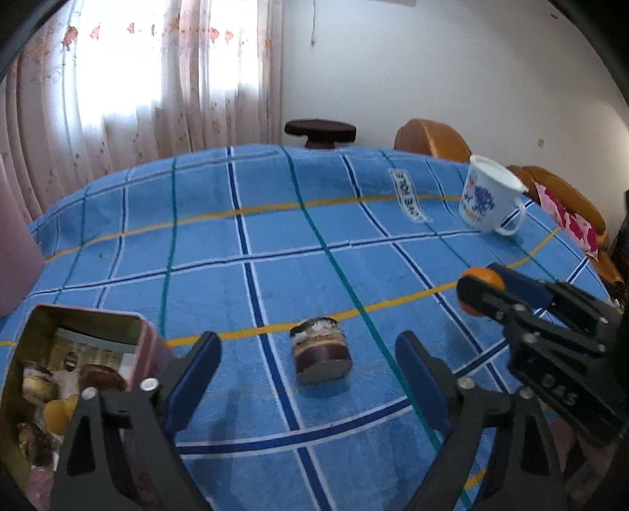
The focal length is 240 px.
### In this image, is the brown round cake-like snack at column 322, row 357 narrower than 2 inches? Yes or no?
yes

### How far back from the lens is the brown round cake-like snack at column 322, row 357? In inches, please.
4.8 inches

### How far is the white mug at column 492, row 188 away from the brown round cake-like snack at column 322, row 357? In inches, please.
12.4 inches

